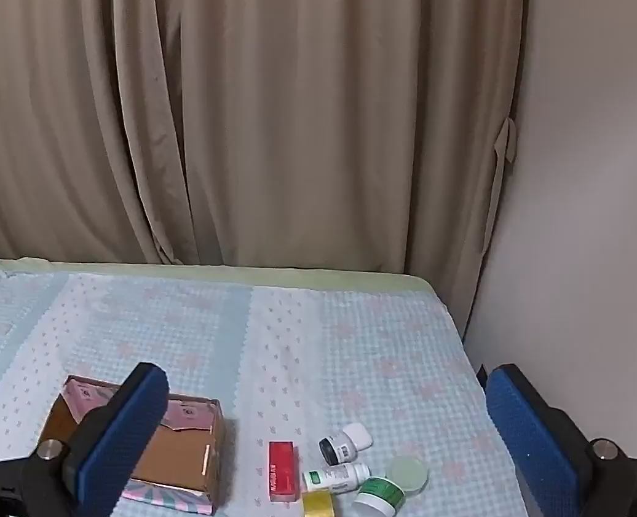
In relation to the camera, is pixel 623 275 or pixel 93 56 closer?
pixel 623 275

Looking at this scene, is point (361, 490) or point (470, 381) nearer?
point (361, 490)

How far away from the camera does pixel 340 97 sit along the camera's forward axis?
828 millimetres

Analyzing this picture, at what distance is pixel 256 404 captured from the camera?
2.157 feet

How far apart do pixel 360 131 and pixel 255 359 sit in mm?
589

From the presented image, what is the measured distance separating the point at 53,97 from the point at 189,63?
41.3 centimetres

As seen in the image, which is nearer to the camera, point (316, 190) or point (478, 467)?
point (478, 467)

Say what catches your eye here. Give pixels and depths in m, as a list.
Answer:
- red rectangular carton (281,469): 0.517 m

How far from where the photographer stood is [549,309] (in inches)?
28.07

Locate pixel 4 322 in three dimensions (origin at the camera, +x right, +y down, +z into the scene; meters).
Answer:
(-0.859, 0.177, 0.759)

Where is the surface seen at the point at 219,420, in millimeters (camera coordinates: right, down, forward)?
(-159, 259, 552)

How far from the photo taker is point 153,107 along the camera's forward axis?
863 mm

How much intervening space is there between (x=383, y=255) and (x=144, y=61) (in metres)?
0.84

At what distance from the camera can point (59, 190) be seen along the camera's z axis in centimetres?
90.3

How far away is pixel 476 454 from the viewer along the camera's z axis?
0.56m

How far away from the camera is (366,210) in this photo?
1.00 metres

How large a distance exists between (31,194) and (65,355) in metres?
0.57

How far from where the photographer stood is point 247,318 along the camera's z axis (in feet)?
2.78
